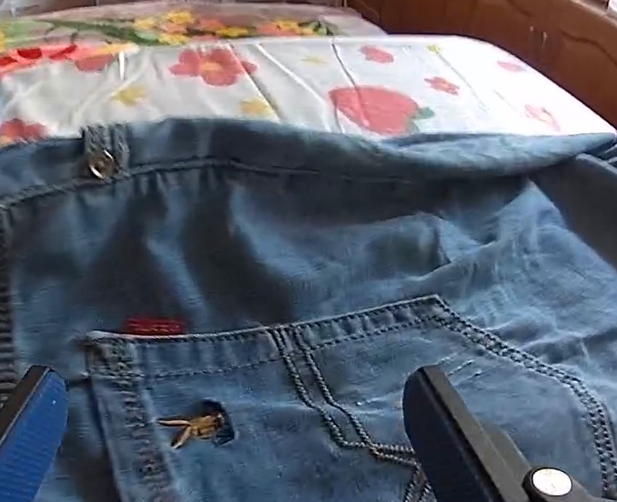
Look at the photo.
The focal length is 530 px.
The distance from the camera to pixel (169, 425) is 153 millimeters.
From where the picture was taken, pixel (415, 283) is about 222 millimeters away.
Behind pixel (286, 386), at a greater camera distance, sits pixel (277, 218), by 41 millimeters.
From pixel (415, 283) to pixel (32, 277) it is 152 millimeters.
Pixel (32, 277) sits 160 millimeters from the camera.
